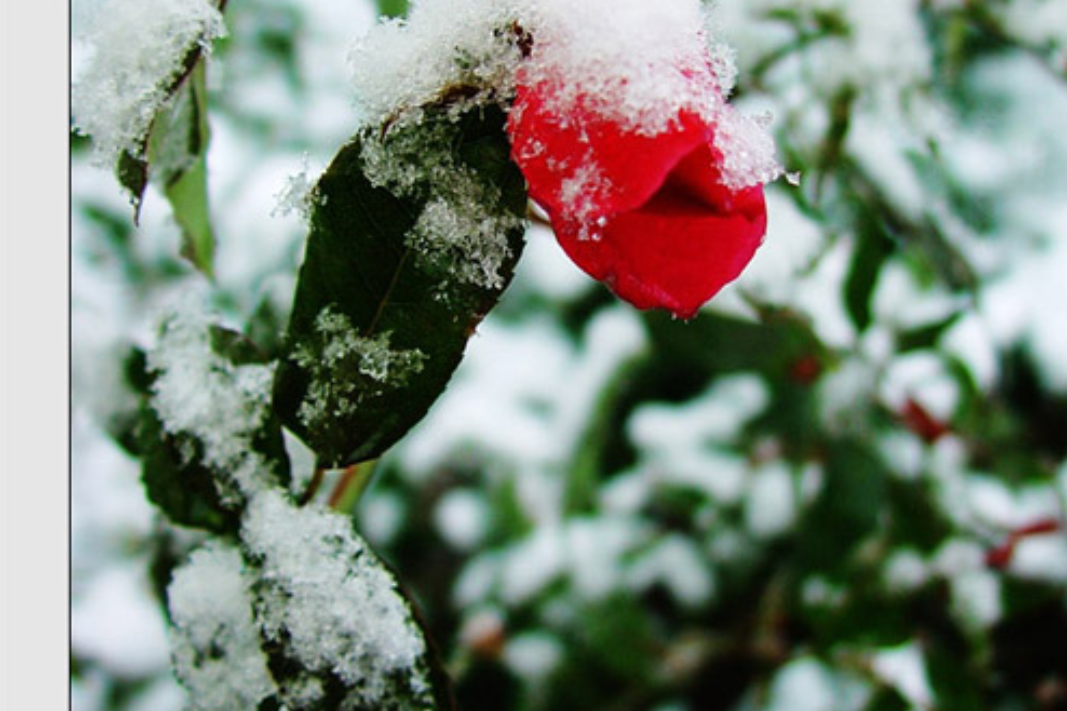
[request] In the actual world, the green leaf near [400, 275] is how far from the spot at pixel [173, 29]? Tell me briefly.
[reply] Estimated: 1.8in.
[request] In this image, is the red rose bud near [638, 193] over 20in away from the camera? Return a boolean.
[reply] false
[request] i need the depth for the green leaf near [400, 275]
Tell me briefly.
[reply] 7.2in, roughly.
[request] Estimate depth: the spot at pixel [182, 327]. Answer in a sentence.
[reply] I'd estimate 9.6in.
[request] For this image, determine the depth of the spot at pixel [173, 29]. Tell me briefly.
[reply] Around 7.8in.
